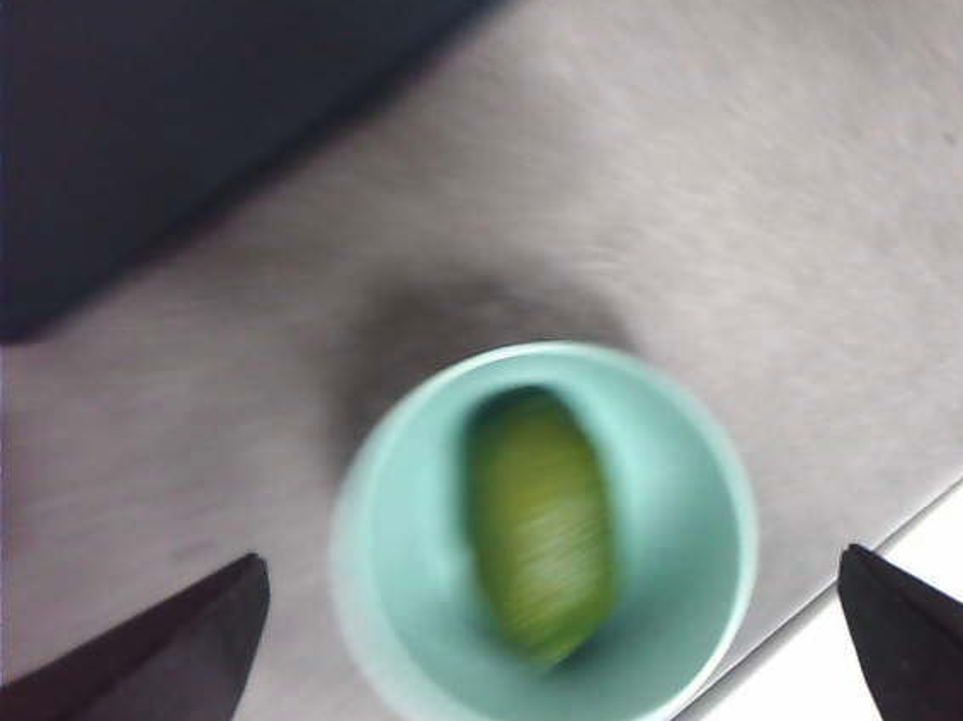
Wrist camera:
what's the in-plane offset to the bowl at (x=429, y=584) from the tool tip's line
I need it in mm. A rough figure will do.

left 43 mm, down 78 mm

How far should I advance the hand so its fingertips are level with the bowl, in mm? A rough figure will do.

~108 mm

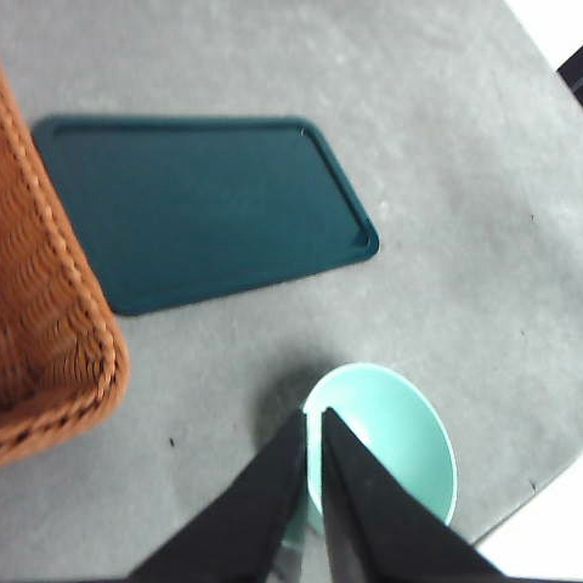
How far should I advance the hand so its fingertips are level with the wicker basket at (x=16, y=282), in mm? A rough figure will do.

~185 mm

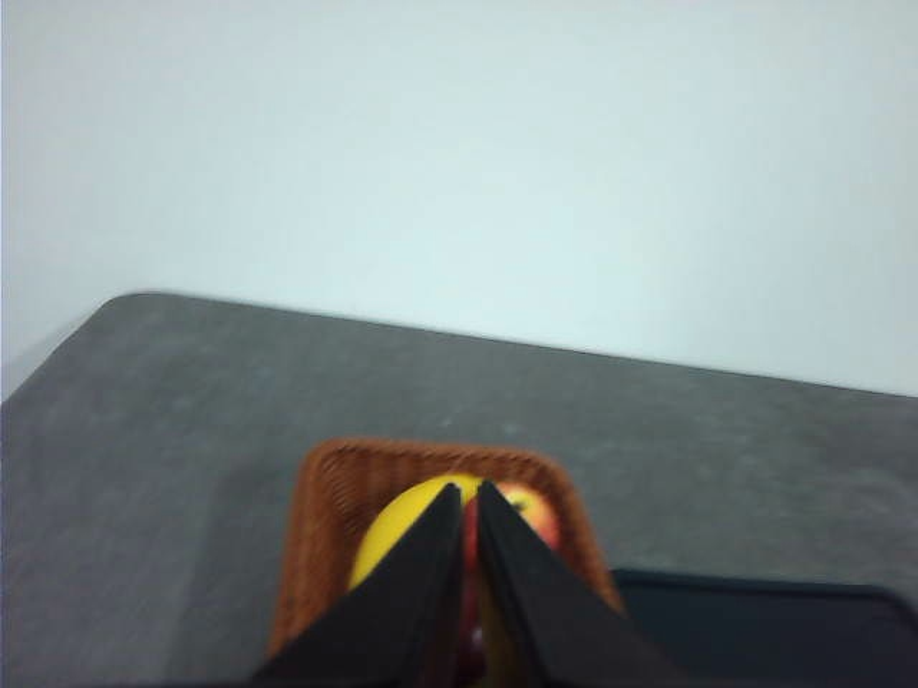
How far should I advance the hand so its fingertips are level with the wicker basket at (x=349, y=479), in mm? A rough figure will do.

~292 mm

